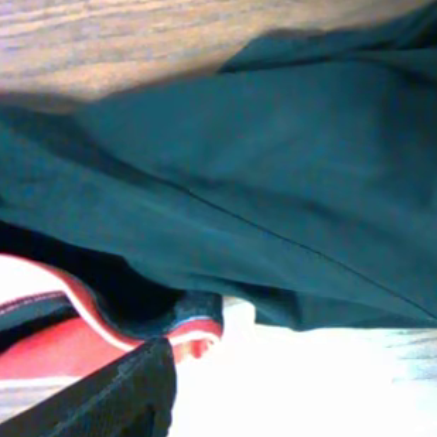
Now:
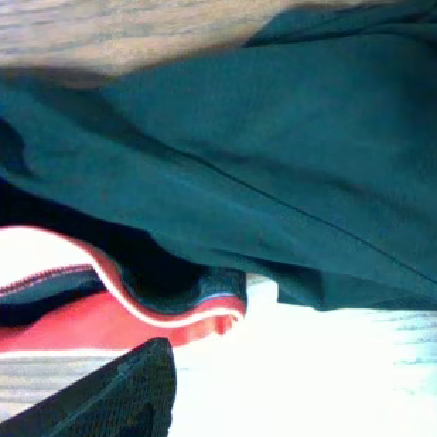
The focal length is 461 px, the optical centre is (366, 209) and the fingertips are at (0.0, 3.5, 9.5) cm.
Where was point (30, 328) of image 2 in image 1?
out of view
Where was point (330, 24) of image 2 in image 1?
[303, 51]
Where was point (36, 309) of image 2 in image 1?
[6, 337]
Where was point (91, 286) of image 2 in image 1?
[63, 312]
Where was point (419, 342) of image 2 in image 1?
[396, 360]
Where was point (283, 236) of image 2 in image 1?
[260, 259]
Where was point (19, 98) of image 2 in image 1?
out of view
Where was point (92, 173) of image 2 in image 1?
[67, 199]
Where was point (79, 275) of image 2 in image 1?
[52, 301]
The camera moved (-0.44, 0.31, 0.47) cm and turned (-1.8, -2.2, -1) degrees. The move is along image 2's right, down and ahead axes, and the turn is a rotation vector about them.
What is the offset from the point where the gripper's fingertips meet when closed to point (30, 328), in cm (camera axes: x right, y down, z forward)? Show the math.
Match in image 1: out of view, so can't triangulate
Estimated depth ≈ 24.2 cm
Right of the camera ≈ -17.9 cm
Down from the camera ≈ 6.3 cm
From the fingertips = (right, down, depth) - fingertips = (-17.9, 6.3, 24.2) - (0.0, 3.5, 9.5) = (-17.9, 2.8, 14.7) cm
Between the fingers? no
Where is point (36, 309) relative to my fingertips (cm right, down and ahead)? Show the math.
Match in image 1: (6, 337)
Lens distortion: small
Without the rotation = (6, 337) rotated by (1.8, 2.2, 1) degrees = (34, 312)
Shift in y = 312 - 309 = 3 px, too small to triangulate
Estimated depth ≈ 25.6 cm
Right of the camera ≈ -18.6 cm
Down from the camera ≈ 5.6 cm
From the fingertips = (right, down, depth) - fingertips = (-18.6, 5.6, 25.6) - (0.0, 3.5, 9.5) = (-18.6, 2.1, 16.1) cm
Between the fingers? no
